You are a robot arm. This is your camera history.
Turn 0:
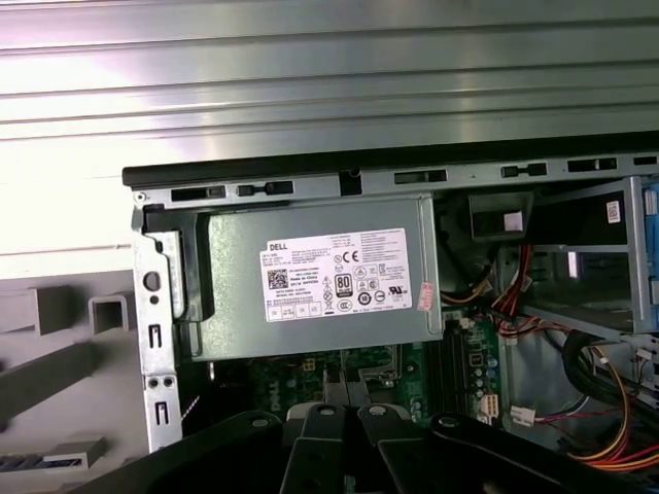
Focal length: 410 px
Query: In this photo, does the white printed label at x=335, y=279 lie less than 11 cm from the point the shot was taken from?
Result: no
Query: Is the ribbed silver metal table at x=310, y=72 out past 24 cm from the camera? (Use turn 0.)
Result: yes
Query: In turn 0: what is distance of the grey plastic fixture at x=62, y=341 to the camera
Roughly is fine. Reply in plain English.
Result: About 36 cm.
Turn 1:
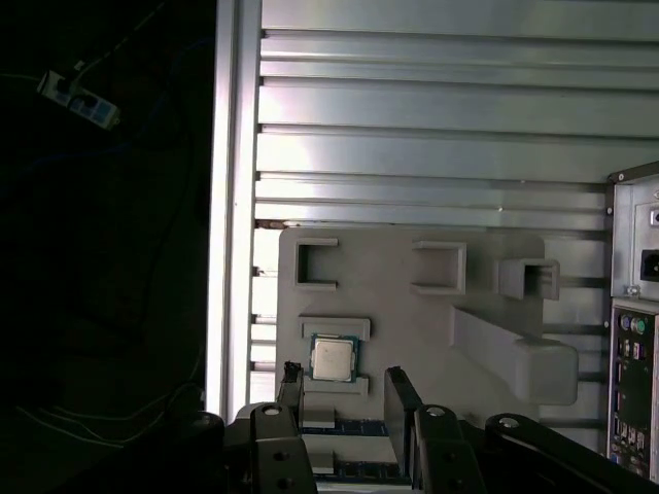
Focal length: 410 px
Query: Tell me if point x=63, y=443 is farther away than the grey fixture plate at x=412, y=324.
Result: yes
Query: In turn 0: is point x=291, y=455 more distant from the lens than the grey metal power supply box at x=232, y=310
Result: no
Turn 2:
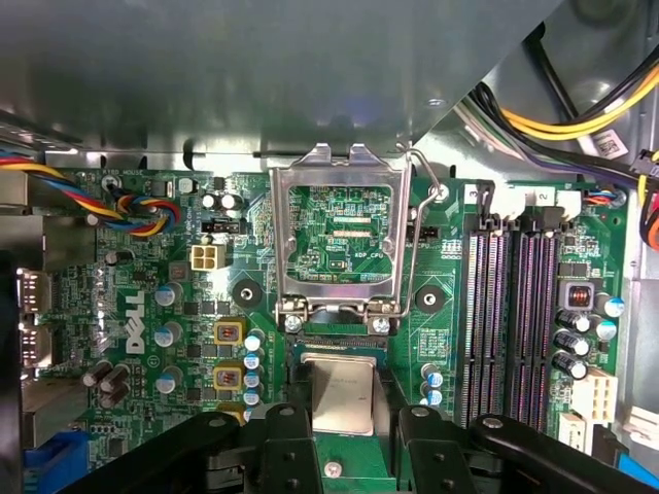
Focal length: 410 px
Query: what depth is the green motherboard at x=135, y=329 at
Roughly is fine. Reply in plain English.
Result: Roughly 17 cm from the viewpoint.
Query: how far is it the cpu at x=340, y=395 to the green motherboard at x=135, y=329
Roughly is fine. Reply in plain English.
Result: Straight line: 9 cm.
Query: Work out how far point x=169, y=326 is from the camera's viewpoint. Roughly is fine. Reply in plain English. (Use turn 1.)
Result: Around 118 cm.
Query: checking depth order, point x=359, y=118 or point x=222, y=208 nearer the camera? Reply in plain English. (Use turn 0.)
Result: Closer: point x=222, y=208
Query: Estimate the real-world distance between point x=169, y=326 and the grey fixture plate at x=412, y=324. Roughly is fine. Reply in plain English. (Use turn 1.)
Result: Roughly 101 cm in a straight line.
